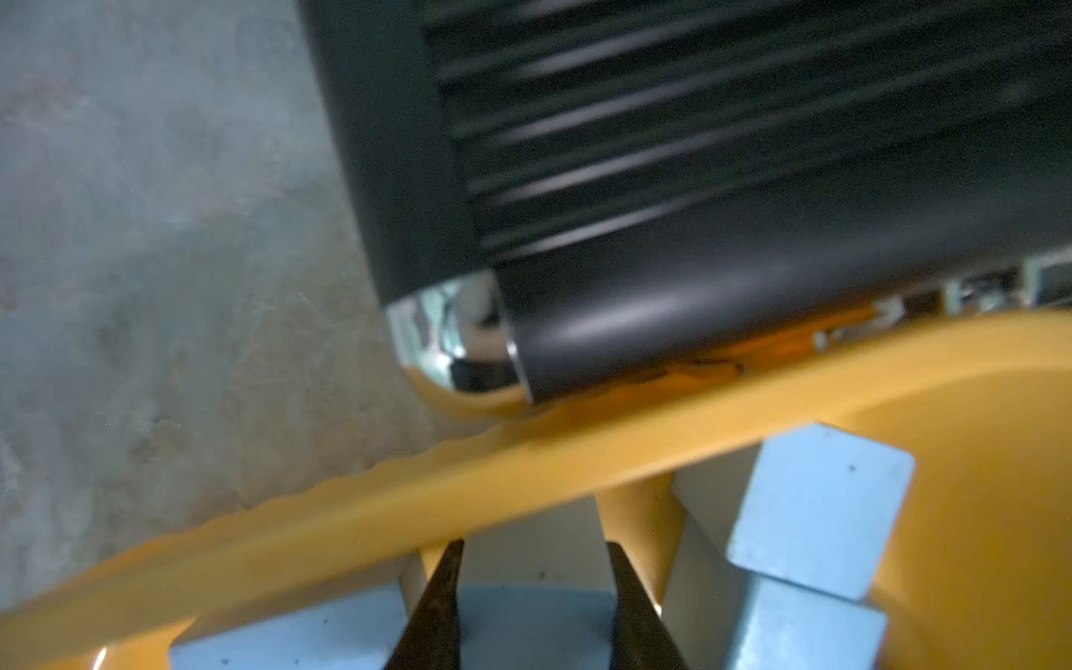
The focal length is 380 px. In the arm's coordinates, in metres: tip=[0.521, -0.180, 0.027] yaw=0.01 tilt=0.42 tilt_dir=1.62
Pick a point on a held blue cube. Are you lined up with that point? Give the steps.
Held blue cube: at (534, 626)
Where the gripper would land: (530, 531)
Offset right in the image: about 0.002 m
Offset up in the image: about 0.009 m, ignoring height (the point only appears below the landing spot because of the viewpoint)
Image right, in the arm's axes = (cos(yaw), sin(yaw)) = (cos(0.01), sin(0.01)) = (1.000, 0.010)
Image up, in the arm's axes = (-sin(yaw), cos(yaw)) = (-0.010, 1.000)
Move = offset right * image right + offset up * image up = 0.002 * (1.000, 0.010) + 0.009 * (-0.010, 1.000) = (0.002, 0.009) m
Target = tip + move = (0.521, -0.180) + (0.002, 0.009) = (0.523, -0.171) m
Length of the move = sqrt(0.002^2 + 0.009^2) = 0.009 m
Lined up (within 0.02 m)? 0.009 < 0.02, so yes
